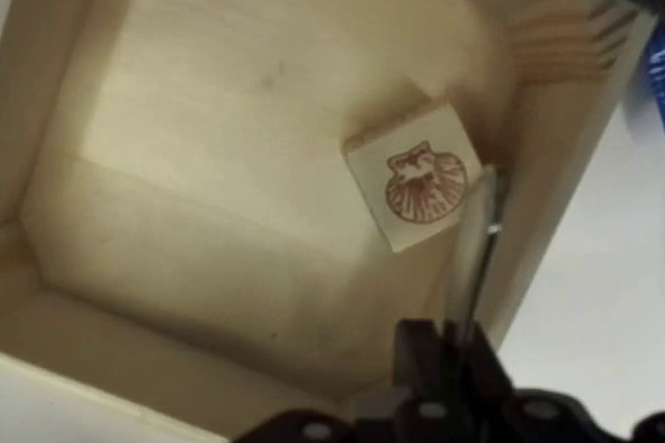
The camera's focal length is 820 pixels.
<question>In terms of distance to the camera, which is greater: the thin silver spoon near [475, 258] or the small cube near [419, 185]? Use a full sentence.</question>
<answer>Between the thin silver spoon near [475, 258] and the small cube near [419, 185], the greater distance from the camera belongs to the small cube.</answer>
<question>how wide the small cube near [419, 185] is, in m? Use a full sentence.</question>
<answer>Side to side, the width of the small cube near [419, 185] is about 0.030 m.</answer>
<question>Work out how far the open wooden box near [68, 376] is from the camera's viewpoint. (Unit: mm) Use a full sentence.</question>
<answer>Seen from the camera, the open wooden box near [68, 376] lies at a depth of 197 mm.</answer>
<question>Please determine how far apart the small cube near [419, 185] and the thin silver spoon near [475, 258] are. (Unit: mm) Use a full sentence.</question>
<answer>The straight-line distance between the small cube near [419, 185] and the thin silver spoon near [475, 258] is 55 mm.</answer>
